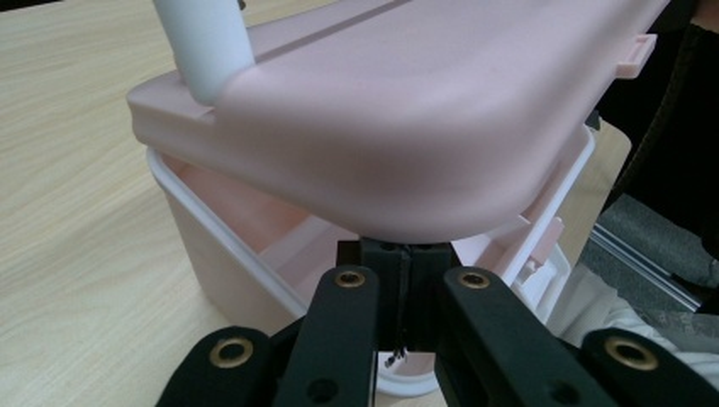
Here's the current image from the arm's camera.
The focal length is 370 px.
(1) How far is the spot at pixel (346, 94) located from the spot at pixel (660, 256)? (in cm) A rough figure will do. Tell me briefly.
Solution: Approximately 157 cm.
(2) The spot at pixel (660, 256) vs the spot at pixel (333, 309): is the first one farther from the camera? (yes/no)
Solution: Yes.
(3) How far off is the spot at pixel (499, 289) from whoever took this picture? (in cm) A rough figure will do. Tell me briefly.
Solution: Approximately 7 cm.
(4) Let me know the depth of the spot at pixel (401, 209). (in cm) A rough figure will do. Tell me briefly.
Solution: I'd estimate 8 cm.
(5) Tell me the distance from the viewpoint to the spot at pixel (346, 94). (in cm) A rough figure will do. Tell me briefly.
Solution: 7 cm.
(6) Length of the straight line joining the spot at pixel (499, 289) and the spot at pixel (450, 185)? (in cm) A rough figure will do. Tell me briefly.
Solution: Approximately 2 cm.
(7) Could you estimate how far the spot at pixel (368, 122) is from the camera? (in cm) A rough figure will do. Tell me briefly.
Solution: Looks like 7 cm.
